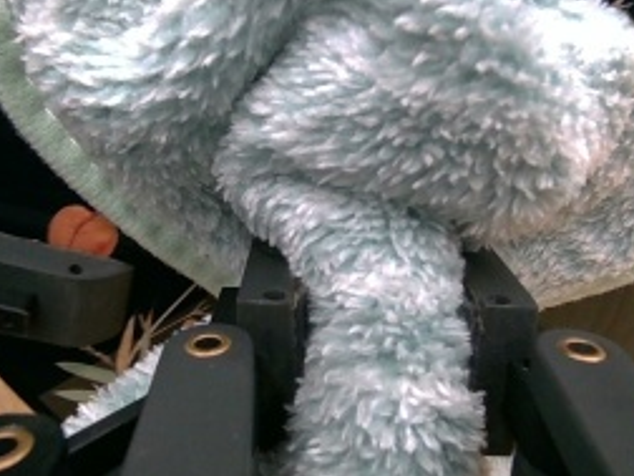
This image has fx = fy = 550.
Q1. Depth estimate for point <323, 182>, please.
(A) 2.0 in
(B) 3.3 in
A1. B

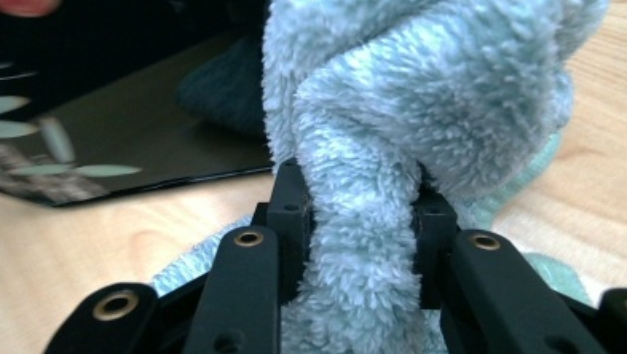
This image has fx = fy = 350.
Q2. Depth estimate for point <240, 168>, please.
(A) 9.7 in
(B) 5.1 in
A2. B

